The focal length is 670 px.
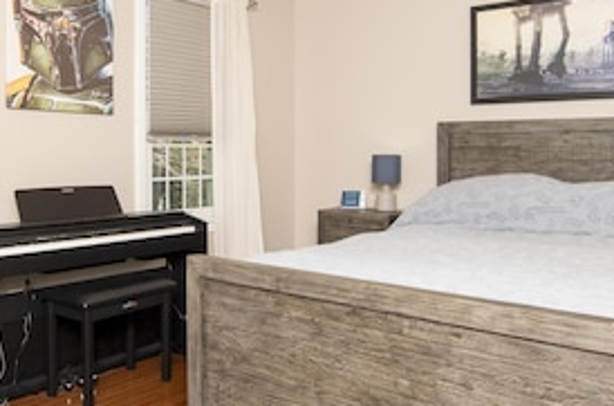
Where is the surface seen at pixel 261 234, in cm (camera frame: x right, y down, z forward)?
(-33, 22, 462)

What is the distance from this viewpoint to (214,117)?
4.34 meters

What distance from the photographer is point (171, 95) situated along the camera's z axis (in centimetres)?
409

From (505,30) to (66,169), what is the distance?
9.02 feet

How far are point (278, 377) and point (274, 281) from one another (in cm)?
34

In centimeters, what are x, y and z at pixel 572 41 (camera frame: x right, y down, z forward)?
(150, -93, 405)

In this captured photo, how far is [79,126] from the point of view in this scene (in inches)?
142

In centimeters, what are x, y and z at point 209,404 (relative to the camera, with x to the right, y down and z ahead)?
(-39, 79, 258)

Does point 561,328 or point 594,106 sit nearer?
point 561,328

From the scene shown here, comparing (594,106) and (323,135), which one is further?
(323,135)

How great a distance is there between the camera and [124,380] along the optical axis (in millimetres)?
3473

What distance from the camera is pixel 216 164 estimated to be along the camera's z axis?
4.37m

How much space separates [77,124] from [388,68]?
221 centimetres

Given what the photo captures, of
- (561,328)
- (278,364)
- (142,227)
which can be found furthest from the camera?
(142,227)

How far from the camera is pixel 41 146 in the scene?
3412 mm

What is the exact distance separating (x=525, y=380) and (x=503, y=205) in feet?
6.38

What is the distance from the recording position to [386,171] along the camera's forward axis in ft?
14.9

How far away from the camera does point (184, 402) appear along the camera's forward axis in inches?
125

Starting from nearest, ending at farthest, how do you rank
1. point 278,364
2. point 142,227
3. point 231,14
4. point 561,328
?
point 561,328 < point 278,364 < point 142,227 < point 231,14

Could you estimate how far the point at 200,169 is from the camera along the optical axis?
4460mm

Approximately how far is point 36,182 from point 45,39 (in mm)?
754

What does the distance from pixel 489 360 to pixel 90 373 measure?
75.1 inches
